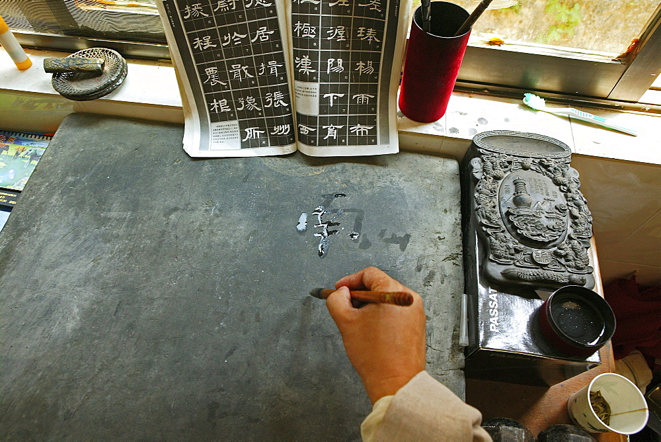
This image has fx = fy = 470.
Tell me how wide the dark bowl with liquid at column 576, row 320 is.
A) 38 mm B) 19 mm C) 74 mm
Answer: C
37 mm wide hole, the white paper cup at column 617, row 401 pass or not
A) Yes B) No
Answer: B
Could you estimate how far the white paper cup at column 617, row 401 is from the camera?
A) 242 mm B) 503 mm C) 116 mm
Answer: B
